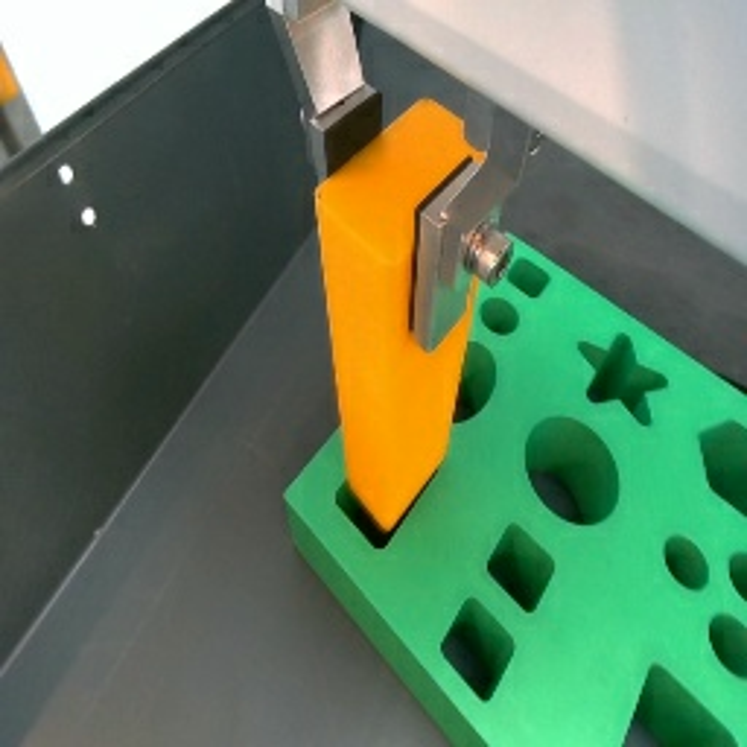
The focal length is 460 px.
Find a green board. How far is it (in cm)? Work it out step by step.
Position in the image: (573, 570)
Opposite edges: (426, 708), (730, 389)
Span in the image = sqrt((730 - 426)^2 + (708 - 389)^2) = 441 px
Physical span: about 23.6 cm
Depth = focal length * physical span / span in the image = 460 * 23.6 / 441 = 24.6 cm
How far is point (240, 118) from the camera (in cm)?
32.3
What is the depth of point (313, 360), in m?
0.349
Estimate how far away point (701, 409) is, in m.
0.274
